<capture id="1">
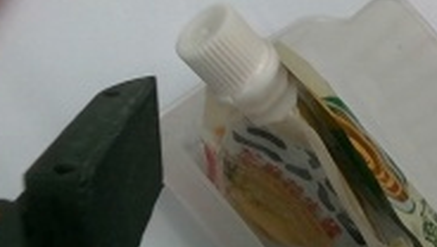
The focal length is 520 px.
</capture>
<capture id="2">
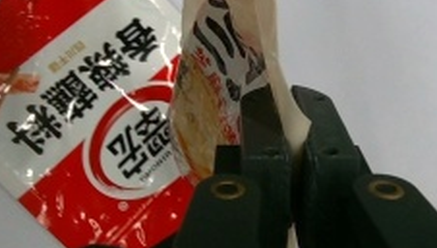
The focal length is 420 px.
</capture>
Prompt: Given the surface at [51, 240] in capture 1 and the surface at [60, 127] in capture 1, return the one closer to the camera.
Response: The surface at [51, 240] in capture 1

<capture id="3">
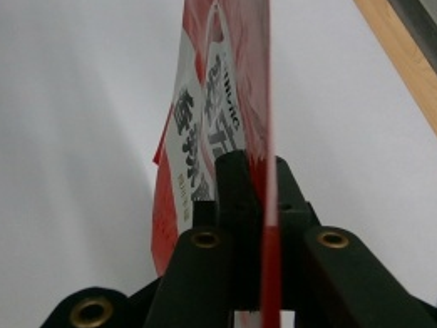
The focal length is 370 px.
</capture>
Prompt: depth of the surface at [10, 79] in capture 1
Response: 27cm

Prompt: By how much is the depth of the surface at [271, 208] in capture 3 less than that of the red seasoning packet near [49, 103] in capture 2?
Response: 19cm

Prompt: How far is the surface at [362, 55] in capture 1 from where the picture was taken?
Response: 25cm

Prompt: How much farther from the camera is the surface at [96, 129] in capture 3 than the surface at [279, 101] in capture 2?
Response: 24cm

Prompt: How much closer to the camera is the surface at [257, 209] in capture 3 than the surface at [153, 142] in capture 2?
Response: 20cm

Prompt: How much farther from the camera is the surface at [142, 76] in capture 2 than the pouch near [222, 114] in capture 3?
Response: 16cm

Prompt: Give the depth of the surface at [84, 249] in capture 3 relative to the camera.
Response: 28cm

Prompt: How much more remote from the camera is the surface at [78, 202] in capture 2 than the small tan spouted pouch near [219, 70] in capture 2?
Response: 15cm

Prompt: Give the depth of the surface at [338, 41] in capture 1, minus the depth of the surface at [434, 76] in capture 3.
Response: -24cm

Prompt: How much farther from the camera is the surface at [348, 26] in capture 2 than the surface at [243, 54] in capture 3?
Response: 23cm

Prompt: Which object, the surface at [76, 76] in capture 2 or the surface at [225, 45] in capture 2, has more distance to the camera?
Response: The surface at [76, 76] in capture 2

